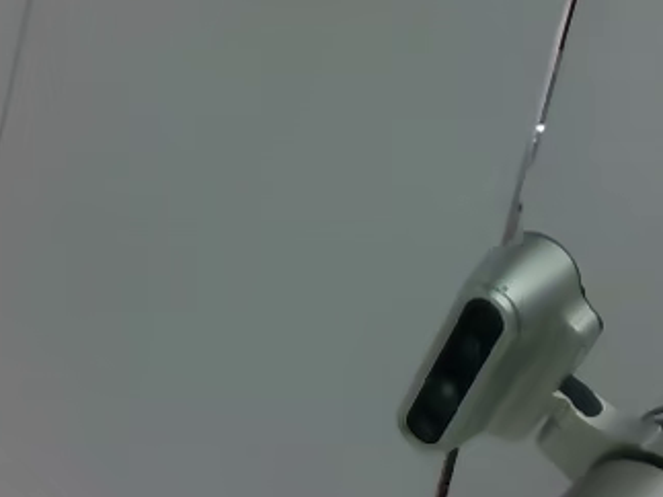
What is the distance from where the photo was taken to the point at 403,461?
2.741 feet

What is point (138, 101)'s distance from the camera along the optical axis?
0.879 metres

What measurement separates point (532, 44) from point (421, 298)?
0.178 m

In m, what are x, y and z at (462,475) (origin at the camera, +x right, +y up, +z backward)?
(0.086, -0.150, -0.827)

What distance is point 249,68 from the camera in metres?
0.860

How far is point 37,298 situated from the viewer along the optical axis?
0.898 meters

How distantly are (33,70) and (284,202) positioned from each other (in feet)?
0.693

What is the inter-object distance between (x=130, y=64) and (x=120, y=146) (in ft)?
0.191

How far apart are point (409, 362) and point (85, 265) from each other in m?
0.244

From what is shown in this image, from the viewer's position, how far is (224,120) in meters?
0.865

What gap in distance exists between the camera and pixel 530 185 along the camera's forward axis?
2.681 ft

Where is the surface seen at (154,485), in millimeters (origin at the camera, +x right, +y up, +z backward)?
(-125, -168, -876)

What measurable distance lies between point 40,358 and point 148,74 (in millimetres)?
220

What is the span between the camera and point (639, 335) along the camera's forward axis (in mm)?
802

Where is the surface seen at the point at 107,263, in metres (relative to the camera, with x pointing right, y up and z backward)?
(-0.160, -0.011, -0.885)

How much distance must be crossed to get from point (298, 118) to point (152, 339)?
18.7 cm

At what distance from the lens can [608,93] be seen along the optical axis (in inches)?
31.71

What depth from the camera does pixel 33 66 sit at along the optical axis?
898mm
